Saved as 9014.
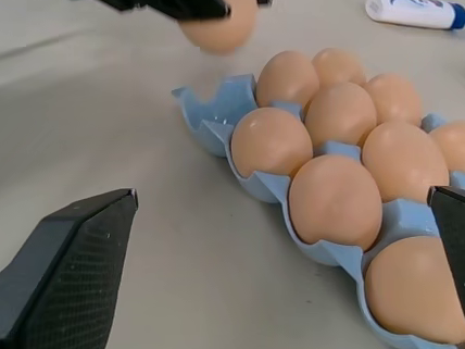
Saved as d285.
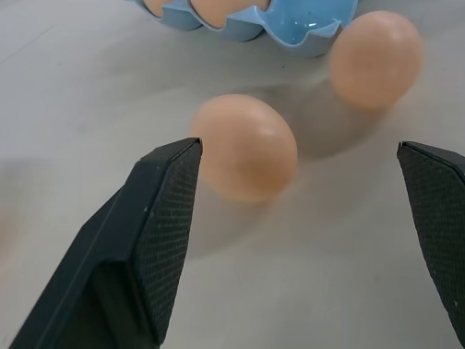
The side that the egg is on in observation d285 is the right.
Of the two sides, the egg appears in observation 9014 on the right.
